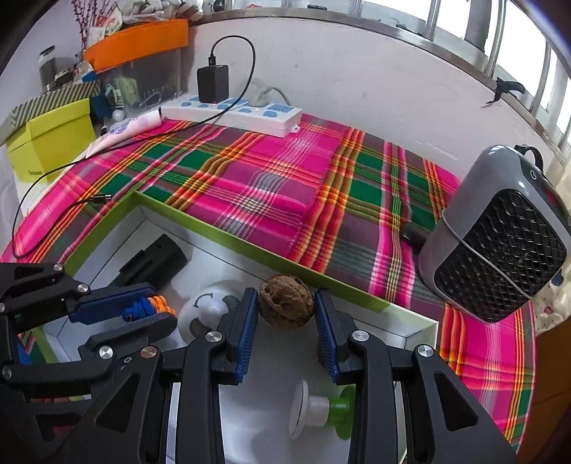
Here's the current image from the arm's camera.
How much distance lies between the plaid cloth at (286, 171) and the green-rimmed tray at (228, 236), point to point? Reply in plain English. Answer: It comes to 12.8 centimeters.
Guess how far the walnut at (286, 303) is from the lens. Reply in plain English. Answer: Estimated at 10.3 centimeters.
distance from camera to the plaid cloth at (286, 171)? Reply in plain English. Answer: Depth: 22.9 centimeters.
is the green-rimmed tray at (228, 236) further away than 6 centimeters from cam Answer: yes
